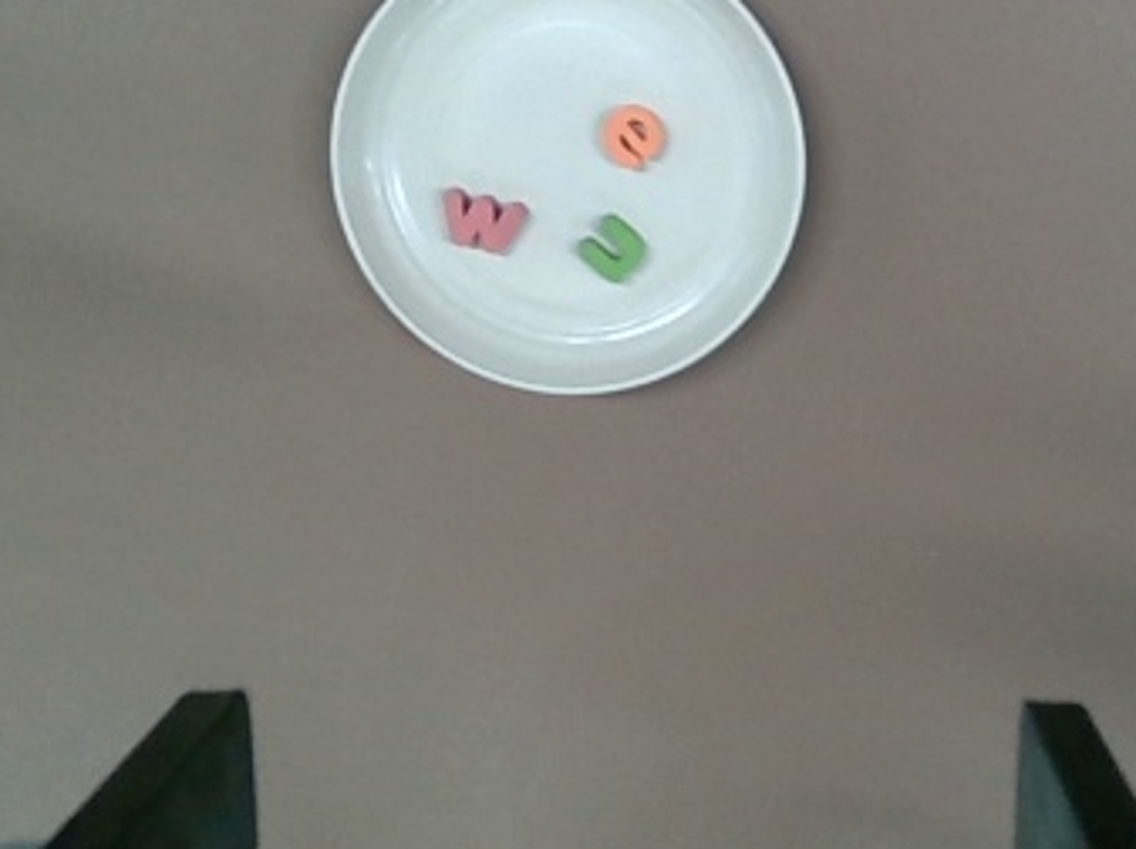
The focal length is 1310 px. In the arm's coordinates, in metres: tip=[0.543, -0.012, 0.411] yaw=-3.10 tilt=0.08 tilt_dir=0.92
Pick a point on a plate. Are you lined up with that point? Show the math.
Plate: pixel (497, 72)
Going straight down, the gripper lands at: (747, 226)
Gap right in the image ≈ -0.106 m
Gap up in the image ≈ 0.065 m
Image right, in the arm's axes = (cos(yaw), sin(yaw)) = (cos(-3.10), sin(-3.10)) = (-0.999, -0.042)
Image up, in the arm's axes = (-sin(yaw), cos(yaw)) = (0.042, -0.999)
Move = gap right * image right + gap up * image up = -0.106 * (-0.999, -0.042) + 0.065 * (0.042, -0.999) = (0.109, -0.060) m
Goal = tip + move = (0.543, -0.012) + (0.109, -0.060) = (0.652, -0.072) m
Distance to move = sqrt(0.109^2 + (-0.060)^2) = 0.124 m
Lined up (within 0.02 m)? 0.124 >= 0.02, so no
